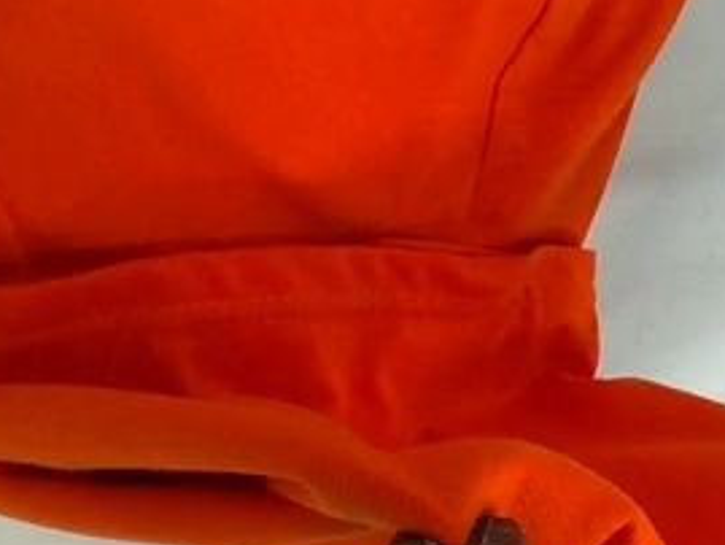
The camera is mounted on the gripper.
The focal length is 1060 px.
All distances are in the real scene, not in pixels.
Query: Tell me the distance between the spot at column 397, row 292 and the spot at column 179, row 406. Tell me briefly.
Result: Straight line: 10.3 centimeters.
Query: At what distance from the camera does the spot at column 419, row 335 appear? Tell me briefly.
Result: Approximately 30.5 centimeters.
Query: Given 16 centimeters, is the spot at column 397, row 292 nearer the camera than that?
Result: No.
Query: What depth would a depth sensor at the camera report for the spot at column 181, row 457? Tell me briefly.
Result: Somewhere near 19.8 centimeters.
